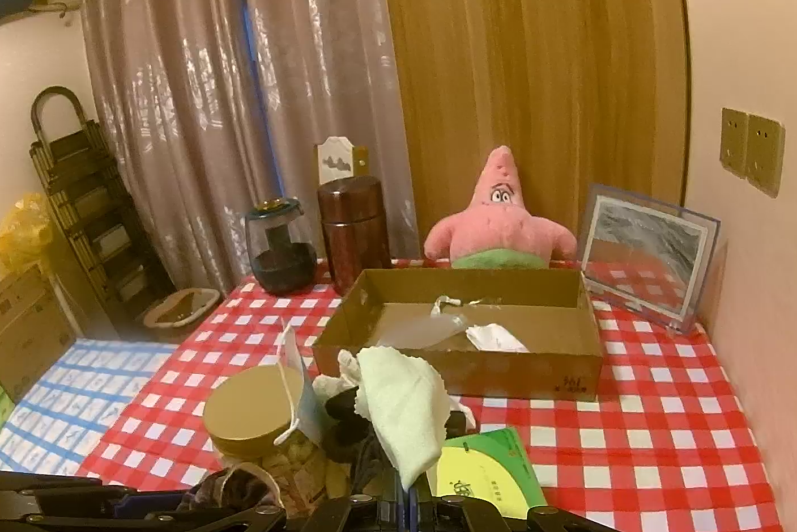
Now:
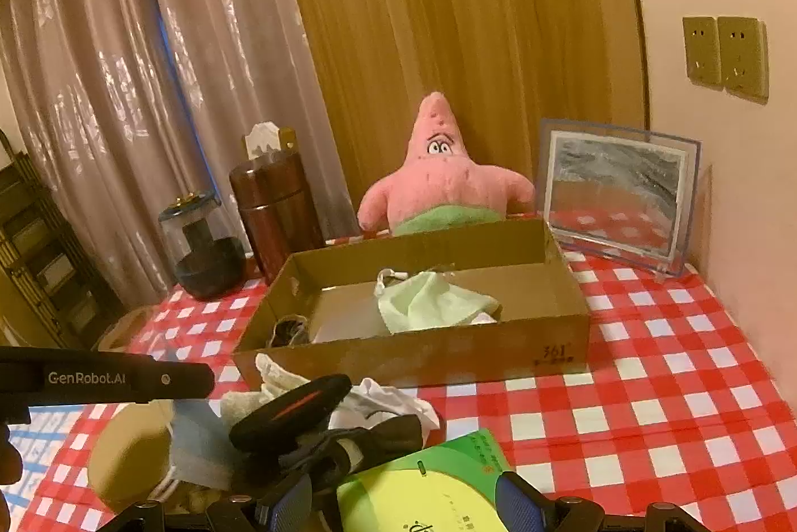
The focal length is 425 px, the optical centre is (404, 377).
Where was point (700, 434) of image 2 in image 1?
[678, 462]
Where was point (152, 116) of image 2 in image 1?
[229, 109]
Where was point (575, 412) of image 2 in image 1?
[581, 431]
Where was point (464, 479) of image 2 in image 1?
[495, 458]
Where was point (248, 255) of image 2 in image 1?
[320, 261]
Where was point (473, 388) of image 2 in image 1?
[505, 402]
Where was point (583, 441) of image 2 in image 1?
[584, 453]
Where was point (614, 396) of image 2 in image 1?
[614, 423]
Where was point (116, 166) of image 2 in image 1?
[187, 150]
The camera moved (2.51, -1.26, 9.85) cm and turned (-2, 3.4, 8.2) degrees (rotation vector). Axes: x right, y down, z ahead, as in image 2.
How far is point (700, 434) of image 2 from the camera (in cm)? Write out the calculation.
Match in image 1: (678, 462)
Lens distortion: too large to triangulate
Depth ≈ 28.6 cm
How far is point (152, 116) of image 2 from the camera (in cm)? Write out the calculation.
Match in image 1: (229, 109)
Lens distortion: too large to triangulate
Depth ≈ 123.5 cm
